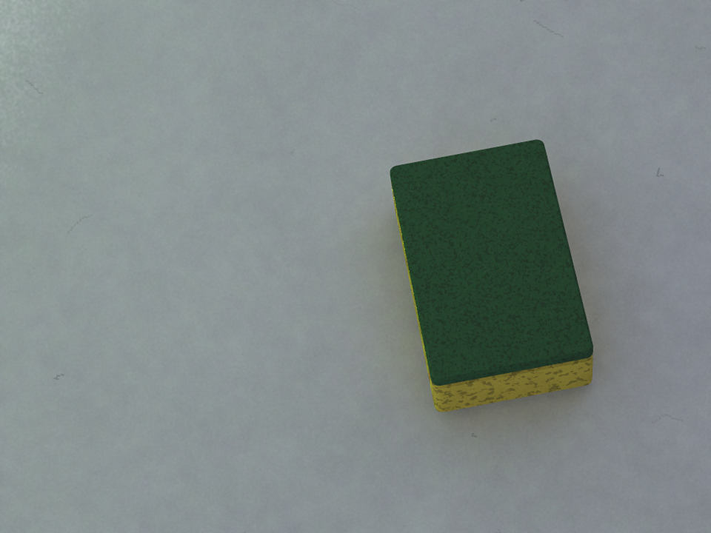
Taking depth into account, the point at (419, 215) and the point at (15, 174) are 7.4 inches apart.
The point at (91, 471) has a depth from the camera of 33.7 inches.
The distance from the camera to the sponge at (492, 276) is 33.3 inches.
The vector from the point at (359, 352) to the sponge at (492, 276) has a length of 2.6 inches.
